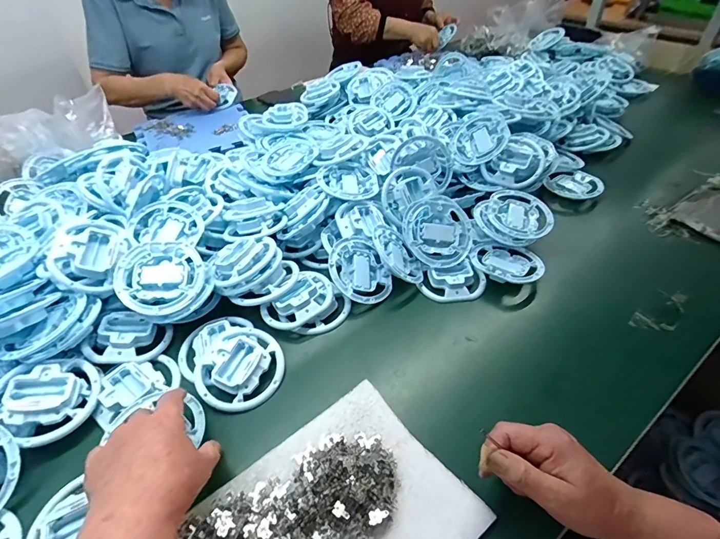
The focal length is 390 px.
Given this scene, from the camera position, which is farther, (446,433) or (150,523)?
(446,433)

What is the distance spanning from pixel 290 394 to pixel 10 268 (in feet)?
1.454

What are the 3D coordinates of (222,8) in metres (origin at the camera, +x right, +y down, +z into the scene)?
(-0.440, -0.839, 1.246)

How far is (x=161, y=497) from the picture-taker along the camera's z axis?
0.916 feet

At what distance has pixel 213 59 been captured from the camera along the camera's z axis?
1.277 metres

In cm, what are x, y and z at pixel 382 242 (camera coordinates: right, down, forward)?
(3.5, -4.2, 59.8)

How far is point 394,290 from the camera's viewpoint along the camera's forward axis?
596 millimetres

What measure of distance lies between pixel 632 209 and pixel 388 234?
0.461 metres

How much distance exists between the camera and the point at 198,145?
96.9 cm

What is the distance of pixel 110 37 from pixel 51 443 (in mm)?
1152

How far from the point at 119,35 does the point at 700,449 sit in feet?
5.605

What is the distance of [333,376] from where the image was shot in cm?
49.3

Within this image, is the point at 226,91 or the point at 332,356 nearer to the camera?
the point at 332,356

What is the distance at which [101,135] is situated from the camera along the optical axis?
905 mm

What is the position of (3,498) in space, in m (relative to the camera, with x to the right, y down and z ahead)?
(-0.356, 0.228, 0.387)

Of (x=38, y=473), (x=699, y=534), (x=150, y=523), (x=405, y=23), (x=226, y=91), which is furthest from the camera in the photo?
(x=405, y=23)

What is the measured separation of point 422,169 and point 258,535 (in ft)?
1.831

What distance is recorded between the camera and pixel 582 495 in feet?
1.027

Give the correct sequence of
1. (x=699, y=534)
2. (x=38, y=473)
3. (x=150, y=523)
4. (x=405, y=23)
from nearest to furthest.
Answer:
(x=150, y=523) → (x=699, y=534) → (x=38, y=473) → (x=405, y=23)

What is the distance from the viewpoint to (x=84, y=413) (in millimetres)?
445

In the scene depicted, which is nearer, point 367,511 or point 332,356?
point 367,511

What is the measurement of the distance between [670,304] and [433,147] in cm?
41.9

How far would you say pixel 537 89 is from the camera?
831 millimetres
